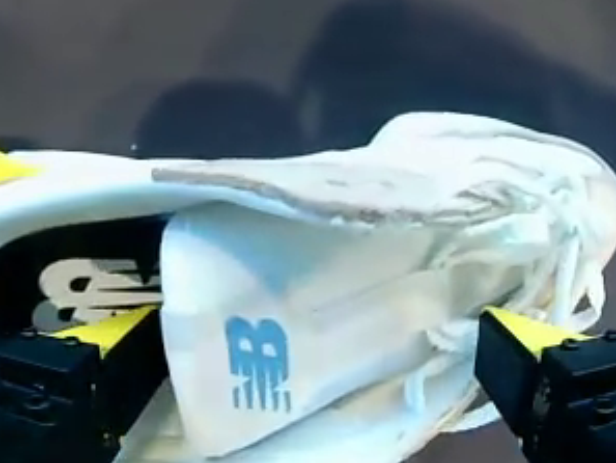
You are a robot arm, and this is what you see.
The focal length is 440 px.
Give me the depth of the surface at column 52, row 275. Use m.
0.122 metres
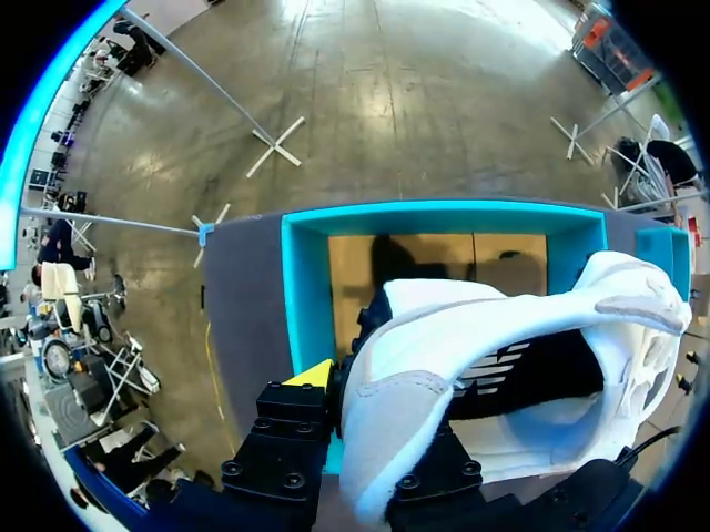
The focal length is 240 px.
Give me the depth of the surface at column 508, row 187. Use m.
1.004 metres
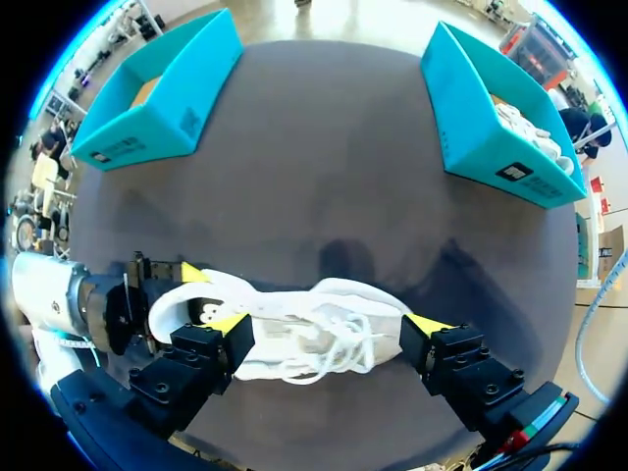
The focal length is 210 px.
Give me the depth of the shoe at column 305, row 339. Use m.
0.163 metres
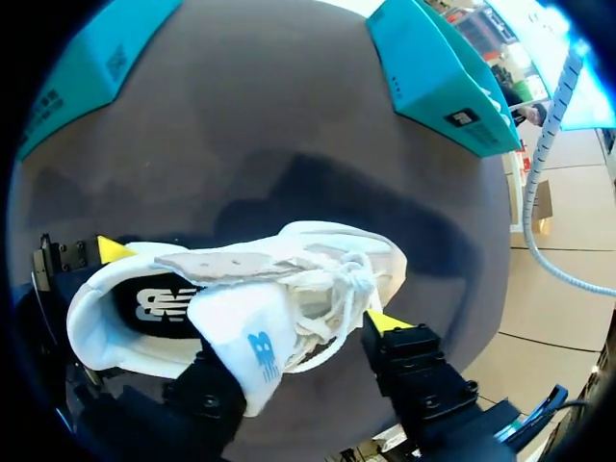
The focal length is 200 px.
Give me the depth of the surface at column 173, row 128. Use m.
0.146 metres
